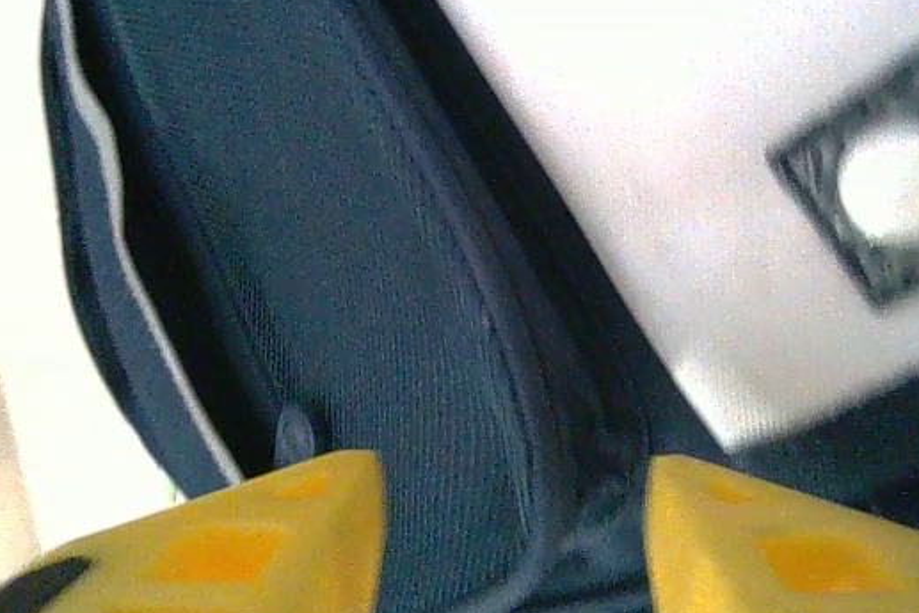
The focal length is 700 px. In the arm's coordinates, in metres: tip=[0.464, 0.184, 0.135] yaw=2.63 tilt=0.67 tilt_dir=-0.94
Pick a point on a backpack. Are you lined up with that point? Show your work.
Backpack: pixel (279, 208)
Where the gripper would land if lowered vertically: (622, 405)
Gap right in the image: about -0.086 m
Gap up in the image: about 0.025 m
Image right, in the arm's axes = (cos(yaw), sin(yaw)) = (cos(2.63), sin(2.63)) = (-0.872, 0.490)
Image up, in the arm's axes = (-sin(yaw), cos(yaw)) = (-0.490, -0.872)
Move = gap right * image right + gap up * image up = -0.086 * (-0.872, 0.490) + 0.025 * (-0.490, -0.872) = (0.063, -0.064) m
Target = tip + move = (0.464, 0.184) + (0.063, -0.064) = (0.527, 0.120) m
Length of the move = sqrt(0.063^2 + (-0.064)^2) = 0.090 m
Lined up (within 0.02 m)? 0.090 >= 0.02, so no
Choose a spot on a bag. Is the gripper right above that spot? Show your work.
Bag: pixel (303, 333)
Where the gripper would land if lowered vertically: (622, 405)
Gap right in the image: about -0.082 m
Gap up in the image: about -0.003 m
Image right, in the arm's axes = (cos(yaw), sin(yaw)) = (cos(2.63), sin(2.63)) = (-0.872, 0.490)
Image up, in the arm's axes = (-sin(yaw), cos(yaw)) = (-0.490, -0.872)
Move = gap right * image right + gap up * image up = -0.082 * (-0.872, 0.490) + (-0.003) * (-0.490, -0.872) = (0.073, -0.038) m
Target = tip + move = (0.464, 0.184) + (0.073, -0.038) = (0.537, 0.146) m
Length of the move = sqrt(0.073^2 + (-0.038)^2) = 0.082 m
Lined up (within 0.02 m)? 0.082 >= 0.02, so no
